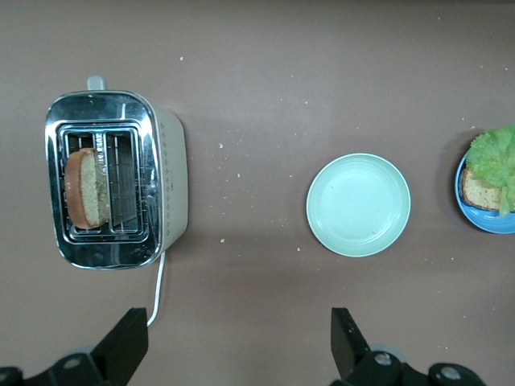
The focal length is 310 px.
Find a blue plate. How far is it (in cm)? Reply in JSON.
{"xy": [487, 220], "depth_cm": 59.8}
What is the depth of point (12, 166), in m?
0.599
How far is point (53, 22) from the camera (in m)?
0.571
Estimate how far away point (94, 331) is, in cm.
63.7
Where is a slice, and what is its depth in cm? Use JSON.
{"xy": [84, 178], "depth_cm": 38.8}
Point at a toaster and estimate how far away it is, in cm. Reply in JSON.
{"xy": [137, 137], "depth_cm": 41.6}
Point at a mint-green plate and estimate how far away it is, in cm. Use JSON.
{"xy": [358, 205], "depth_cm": 60.2}
